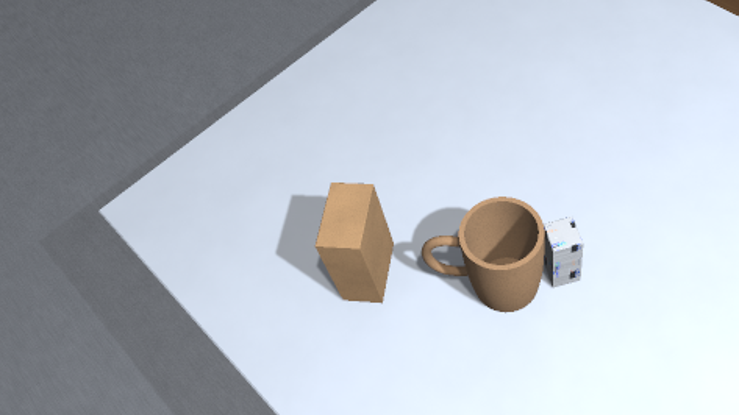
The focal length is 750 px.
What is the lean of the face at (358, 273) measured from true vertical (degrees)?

0

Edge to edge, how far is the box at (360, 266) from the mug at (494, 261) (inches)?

1.8

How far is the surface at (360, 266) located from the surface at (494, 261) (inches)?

5.9

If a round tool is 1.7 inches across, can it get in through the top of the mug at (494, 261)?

Yes.

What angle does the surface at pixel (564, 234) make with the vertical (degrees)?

90

